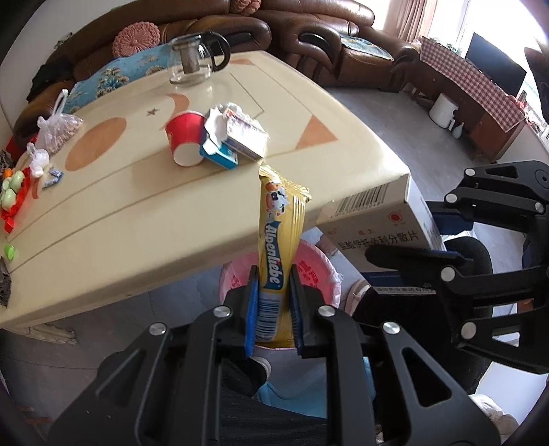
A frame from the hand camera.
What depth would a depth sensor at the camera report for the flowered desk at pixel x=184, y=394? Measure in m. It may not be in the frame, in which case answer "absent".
absent
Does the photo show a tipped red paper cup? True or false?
True
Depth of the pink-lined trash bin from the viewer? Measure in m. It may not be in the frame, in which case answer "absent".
Approximately 0.516 m
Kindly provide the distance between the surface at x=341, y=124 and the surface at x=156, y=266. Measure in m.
Approximately 0.445 m
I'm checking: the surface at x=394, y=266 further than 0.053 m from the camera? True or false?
True
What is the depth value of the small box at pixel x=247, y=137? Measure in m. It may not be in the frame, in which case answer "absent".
Approximately 0.315 m
